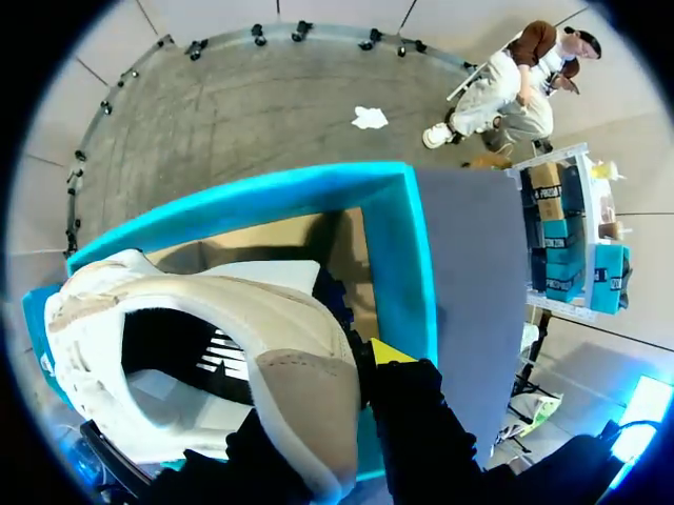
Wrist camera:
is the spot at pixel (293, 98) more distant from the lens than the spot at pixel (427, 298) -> yes
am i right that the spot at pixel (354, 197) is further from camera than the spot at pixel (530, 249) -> no
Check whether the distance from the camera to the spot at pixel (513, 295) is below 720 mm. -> yes
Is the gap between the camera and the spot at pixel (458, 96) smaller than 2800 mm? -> yes
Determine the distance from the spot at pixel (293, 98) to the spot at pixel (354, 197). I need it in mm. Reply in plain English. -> It comes to 1149 mm.
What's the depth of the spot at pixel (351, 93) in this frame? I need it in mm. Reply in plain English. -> Roughly 997 mm from the viewpoint.
